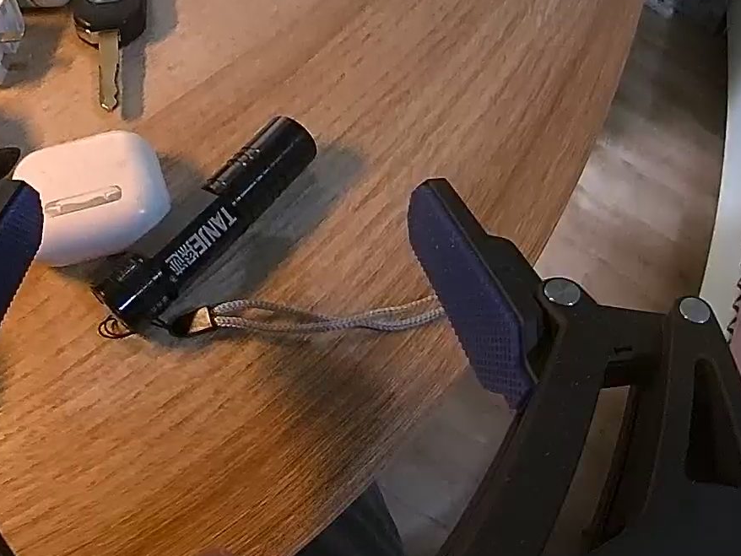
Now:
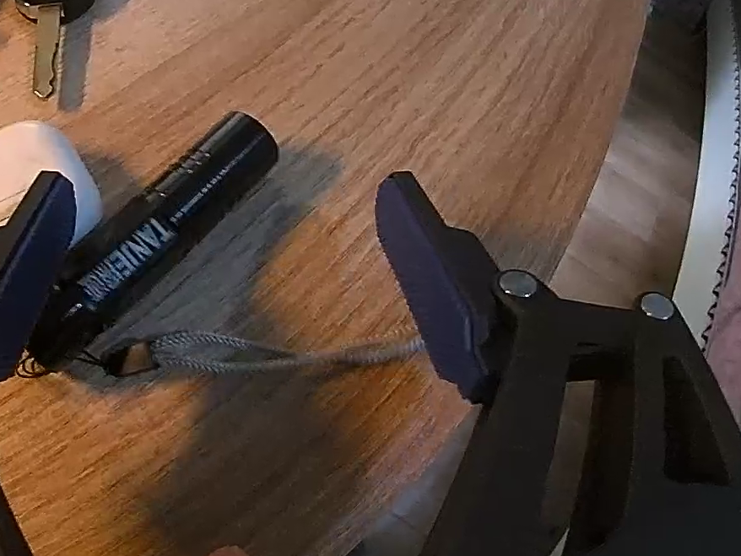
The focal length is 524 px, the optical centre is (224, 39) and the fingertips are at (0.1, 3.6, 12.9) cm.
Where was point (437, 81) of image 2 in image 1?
[444, 83]
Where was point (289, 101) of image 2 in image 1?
[318, 105]
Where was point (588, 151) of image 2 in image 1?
[578, 141]
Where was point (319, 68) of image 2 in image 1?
[343, 77]
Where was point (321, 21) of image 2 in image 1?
[343, 37]
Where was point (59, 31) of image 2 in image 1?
[118, 53]
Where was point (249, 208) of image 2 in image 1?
[289, 192]
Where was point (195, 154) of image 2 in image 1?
[248, 151]
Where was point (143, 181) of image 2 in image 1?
[202, 174]
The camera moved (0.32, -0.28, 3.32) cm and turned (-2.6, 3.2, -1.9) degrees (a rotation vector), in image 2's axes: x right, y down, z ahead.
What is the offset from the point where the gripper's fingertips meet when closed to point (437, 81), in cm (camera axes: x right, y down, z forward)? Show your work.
Match in image 1: (444, 83)
Lens distortion: too large to triangulate
Estimated depth ~ 17.8 cm
Right of the camera ~ 7.7 cm
Down from the camera ~ 1.5 cm
From the fingertips = (right, down, depth) - fingertips = (7.7, 1.5, 17.8) - (0.1, 3.6, 12.9) = (7.6, -2.1, 4.9) cm
If I closed now, would that point be between the fingertips? no
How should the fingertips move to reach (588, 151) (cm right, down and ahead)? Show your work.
Match in image 1: (578, 141)
Lens distortion: large, but it has little effect on this depth
Corrected for the turn = (578, 141) rotated by (2.6, -3.2, 1.9) degrees = (531, 124)
Disparity in x = 531 - 588 = -57 px
Pixels from centre = 531 - 224 = 307 px
Depth = (focal length * move right - pixels from centre * move ahead) / disparity = (524 * 0.32 - 307 * 3.32) / (-57) = (167.68 - 1019.24) / (-57) = -851.56 / (-57) = 14.9 cm
Right of the camera ~ 12.9 cm
Down from the camera ~ 4.0 cm
From the fingertips = (right, down, depth) - fingertips = (12.9, 4.0, 14.9) - (0.1, 3.6, 12.9) = (12.8, 0.4, 2.0) cm
If I closed now, would that point be between the fingertips? no
